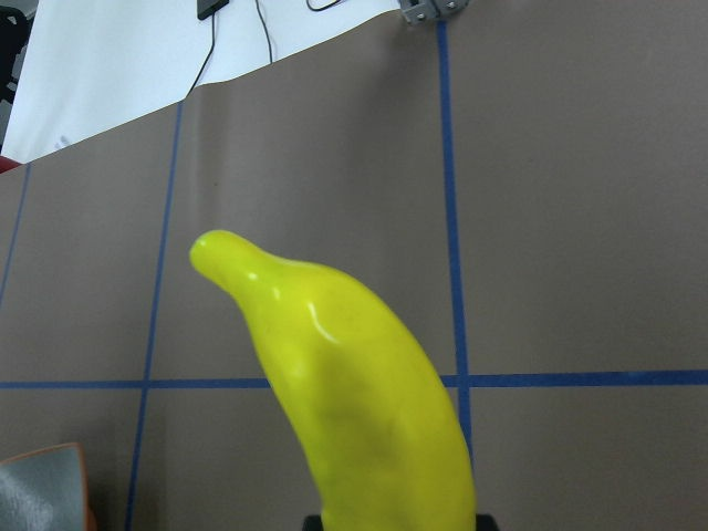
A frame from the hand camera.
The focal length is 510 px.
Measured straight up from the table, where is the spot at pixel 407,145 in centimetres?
0.0
